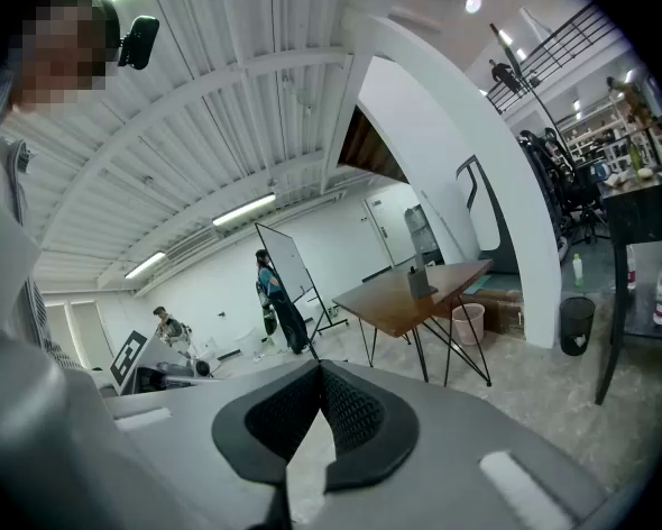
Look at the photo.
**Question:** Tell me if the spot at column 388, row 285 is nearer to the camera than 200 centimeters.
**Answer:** Yes.

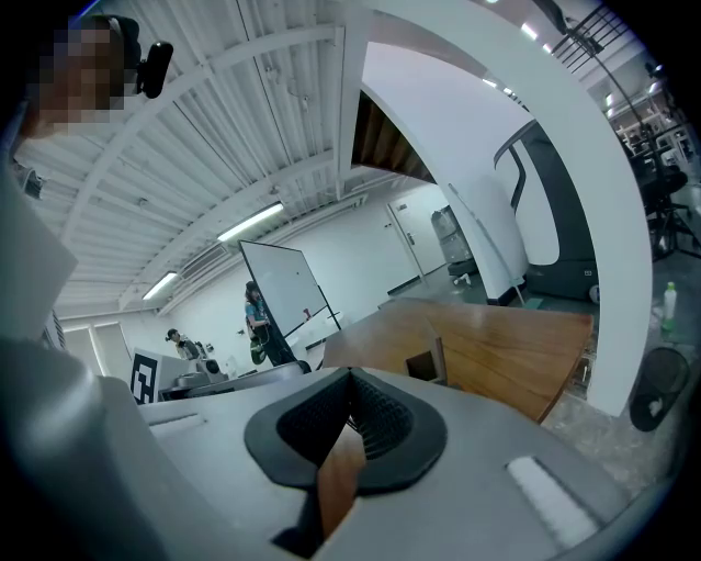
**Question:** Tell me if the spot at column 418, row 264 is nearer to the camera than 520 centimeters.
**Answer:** Yes.

